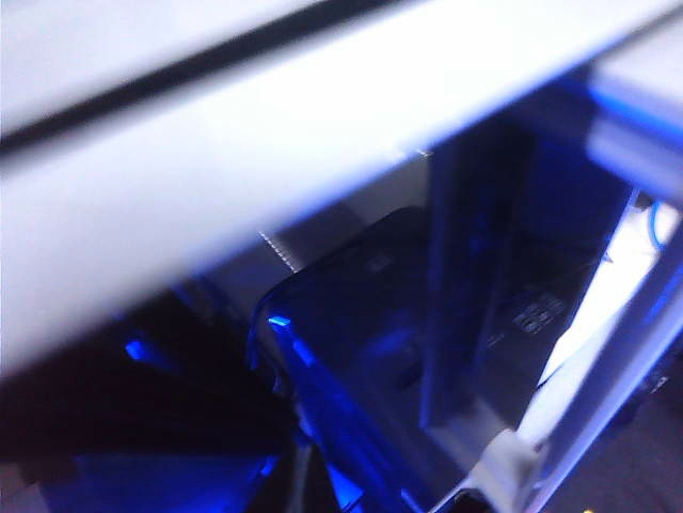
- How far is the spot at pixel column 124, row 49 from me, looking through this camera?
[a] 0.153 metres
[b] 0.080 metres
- [b]
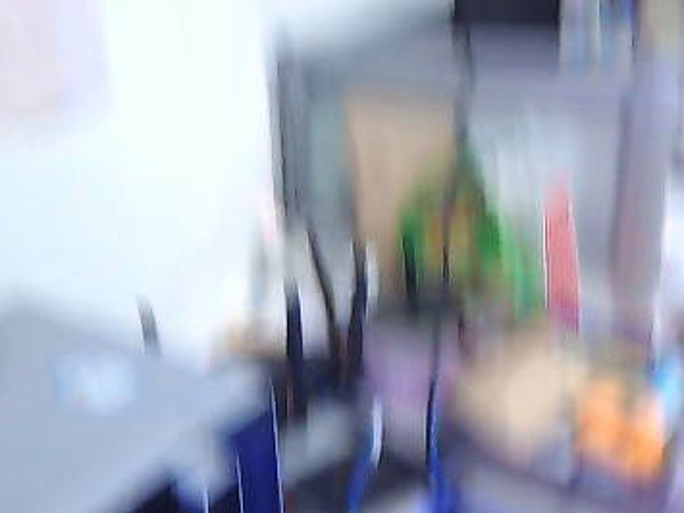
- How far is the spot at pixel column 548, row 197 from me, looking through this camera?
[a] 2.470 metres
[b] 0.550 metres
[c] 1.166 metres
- [c]
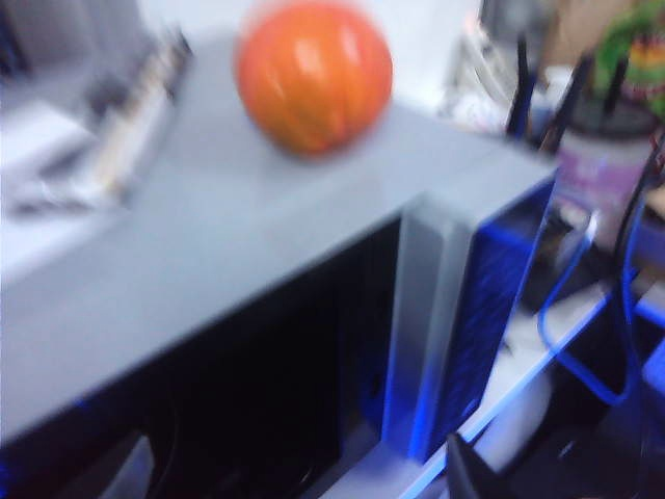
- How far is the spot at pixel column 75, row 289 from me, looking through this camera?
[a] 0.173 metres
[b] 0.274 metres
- [a]
